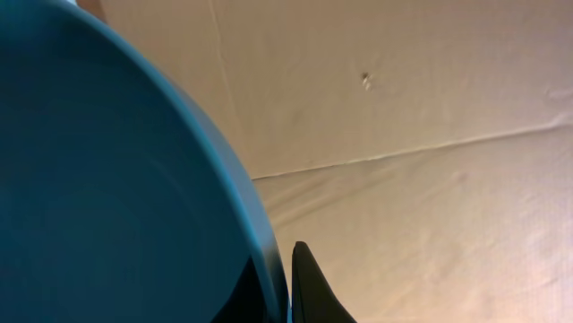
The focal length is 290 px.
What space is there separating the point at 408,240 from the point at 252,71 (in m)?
0.344

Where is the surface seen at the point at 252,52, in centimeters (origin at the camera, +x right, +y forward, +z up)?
(-4.5, 41.0, 15.2)

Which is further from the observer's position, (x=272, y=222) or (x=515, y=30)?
(x=272, y=222)

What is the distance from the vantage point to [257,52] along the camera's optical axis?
40.9cm

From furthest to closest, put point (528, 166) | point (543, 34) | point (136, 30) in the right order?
point (136, 30)
point (528, 166)
point (543, 34)

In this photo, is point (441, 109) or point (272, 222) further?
point (272, 222)

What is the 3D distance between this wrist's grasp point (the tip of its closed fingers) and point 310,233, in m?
0.386

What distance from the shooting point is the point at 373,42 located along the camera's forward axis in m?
0.379

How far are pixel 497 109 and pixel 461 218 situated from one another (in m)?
0.158

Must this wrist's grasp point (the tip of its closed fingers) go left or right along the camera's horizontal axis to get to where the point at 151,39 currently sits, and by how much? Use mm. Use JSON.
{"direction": "left", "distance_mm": 198}

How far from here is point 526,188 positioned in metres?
0.395

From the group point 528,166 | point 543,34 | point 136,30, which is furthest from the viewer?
point 136,30

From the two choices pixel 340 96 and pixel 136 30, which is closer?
pixel 340 96

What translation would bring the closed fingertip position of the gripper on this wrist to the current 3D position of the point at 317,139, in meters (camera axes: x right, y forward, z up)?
(0.049, 0.331, 0.065)

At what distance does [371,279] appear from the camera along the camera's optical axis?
474 mm

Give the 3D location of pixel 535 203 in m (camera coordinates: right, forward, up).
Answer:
(0.349, 0.398, -0.060)

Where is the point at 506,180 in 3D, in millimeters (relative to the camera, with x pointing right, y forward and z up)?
(307, 396, -29)

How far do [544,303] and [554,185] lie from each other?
0.620 ft

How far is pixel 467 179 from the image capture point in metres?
0.404

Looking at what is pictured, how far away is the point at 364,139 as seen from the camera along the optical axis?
16.27 inches

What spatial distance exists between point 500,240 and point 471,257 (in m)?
0.047

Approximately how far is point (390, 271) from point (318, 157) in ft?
0.722

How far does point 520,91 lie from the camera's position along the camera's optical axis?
0.365m

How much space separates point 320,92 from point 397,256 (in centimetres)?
27.9

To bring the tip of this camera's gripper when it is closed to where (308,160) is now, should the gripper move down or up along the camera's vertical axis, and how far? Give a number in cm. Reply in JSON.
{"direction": "up", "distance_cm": 3.5}

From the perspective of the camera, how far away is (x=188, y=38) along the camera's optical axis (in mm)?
422

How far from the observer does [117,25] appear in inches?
17.24
